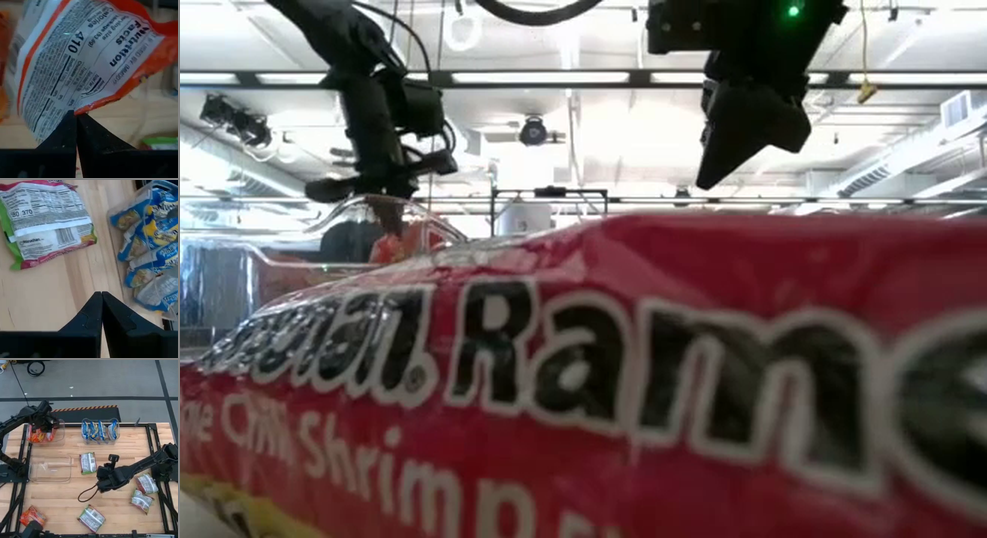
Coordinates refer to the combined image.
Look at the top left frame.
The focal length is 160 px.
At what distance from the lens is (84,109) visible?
0.100 metres

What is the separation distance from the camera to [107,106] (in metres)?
0.276

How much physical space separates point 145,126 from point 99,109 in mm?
105

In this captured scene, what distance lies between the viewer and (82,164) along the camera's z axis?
8.3cm

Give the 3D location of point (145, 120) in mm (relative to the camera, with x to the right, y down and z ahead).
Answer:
(103, 59, 316)

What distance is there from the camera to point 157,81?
0.304 meters

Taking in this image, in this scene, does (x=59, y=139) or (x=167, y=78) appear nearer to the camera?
(x=59, y=139)

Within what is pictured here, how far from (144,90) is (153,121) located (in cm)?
7.0

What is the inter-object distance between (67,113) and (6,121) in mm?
159

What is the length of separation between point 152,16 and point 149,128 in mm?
198

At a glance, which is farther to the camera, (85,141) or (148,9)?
(148,9)

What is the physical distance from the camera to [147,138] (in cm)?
32.8

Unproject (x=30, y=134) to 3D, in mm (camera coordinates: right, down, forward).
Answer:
(-88, 69, 232)

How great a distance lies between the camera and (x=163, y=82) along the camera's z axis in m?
0.308

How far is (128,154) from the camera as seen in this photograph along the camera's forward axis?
0.040 m

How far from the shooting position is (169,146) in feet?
1.031

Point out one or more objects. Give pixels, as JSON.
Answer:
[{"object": "orange-red packet", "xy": [101, 54]}]

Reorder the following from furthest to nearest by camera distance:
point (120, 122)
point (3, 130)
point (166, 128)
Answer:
point (166, 128), point (120, 122), point (3, 130)
